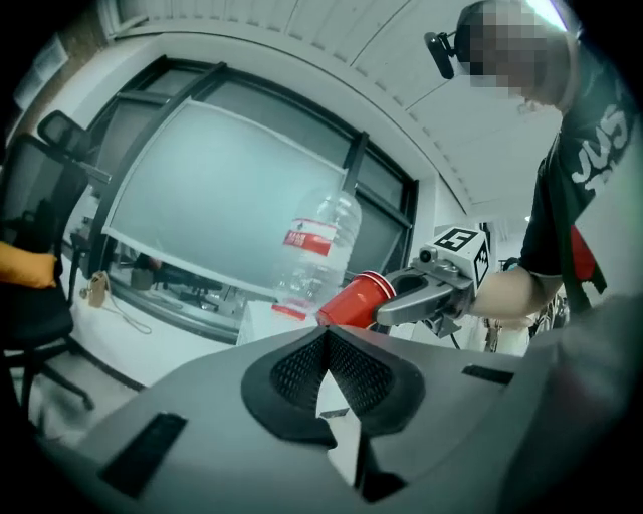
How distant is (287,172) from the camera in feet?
3.56

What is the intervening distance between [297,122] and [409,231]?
161.0 cm

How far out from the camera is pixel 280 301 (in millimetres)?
460

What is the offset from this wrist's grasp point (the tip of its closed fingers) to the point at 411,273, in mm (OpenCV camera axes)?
(126, -25, 101)

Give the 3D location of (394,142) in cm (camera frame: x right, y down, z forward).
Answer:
(76.8, -121.2, 132.3)

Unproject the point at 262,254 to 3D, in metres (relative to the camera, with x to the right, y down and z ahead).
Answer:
(-0.413, -0.002, 1.008)

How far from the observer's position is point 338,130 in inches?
53.12

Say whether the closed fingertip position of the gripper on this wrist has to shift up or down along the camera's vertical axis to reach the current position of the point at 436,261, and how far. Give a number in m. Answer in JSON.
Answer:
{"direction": "up", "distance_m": 0.044}

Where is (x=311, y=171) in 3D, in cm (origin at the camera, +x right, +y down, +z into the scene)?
(-8.9, -69.9, 117.3)

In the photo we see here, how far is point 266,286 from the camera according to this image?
1.02m

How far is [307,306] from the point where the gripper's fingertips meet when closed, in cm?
36.9

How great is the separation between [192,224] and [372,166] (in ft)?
5.85

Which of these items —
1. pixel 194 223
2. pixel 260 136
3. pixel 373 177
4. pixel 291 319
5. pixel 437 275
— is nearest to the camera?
pixel 437 275

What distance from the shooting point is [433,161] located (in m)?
1.40

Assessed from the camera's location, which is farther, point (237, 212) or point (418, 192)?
point (418, 192)

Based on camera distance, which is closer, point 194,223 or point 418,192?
point 194,223

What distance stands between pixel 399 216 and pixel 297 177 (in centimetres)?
107.1

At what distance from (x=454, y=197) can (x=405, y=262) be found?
1.40 meters

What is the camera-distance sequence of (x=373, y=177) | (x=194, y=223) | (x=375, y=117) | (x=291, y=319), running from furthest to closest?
1. (x=373, y=177)
2. (x=375, y=117)
3. (x=194, y=223)
4. (x=291, y=319)

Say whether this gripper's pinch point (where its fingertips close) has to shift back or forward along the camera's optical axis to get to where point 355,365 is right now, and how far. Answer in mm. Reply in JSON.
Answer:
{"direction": "back", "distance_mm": 30}

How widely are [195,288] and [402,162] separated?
7.663 ft

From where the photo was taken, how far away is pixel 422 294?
0.16 m

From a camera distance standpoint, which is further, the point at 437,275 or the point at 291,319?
the point at 291,319

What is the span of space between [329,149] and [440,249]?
5.025 ft

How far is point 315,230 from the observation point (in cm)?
45.1

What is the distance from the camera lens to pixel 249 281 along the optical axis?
0.96 meters

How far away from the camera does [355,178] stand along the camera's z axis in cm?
124.1
